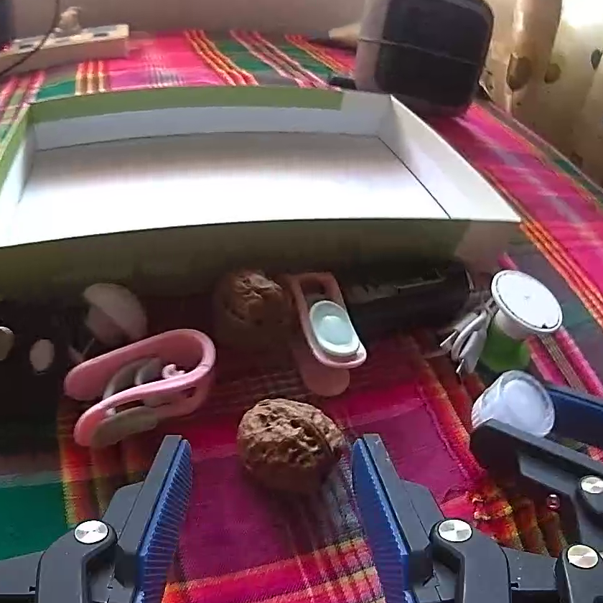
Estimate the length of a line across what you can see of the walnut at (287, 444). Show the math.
True size ≈ 2.9 cm
Opposite edges: (245, 412), (326, 475)
Size in pixels = √((326 - 245)² + (475 - 412)²) = 103 px
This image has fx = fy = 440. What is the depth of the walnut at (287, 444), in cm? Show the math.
Depth = focal length × true size / size in pixels = 440 × 2.9 / 103 = 12.4 cm
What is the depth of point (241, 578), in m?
0.109
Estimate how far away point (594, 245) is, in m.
0.261
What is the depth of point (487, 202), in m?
0.204
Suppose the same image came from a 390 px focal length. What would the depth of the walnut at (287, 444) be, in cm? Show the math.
Depth = focal length × true size / size in pixels = 390 × 2.9 / 103 = 11.0 cm
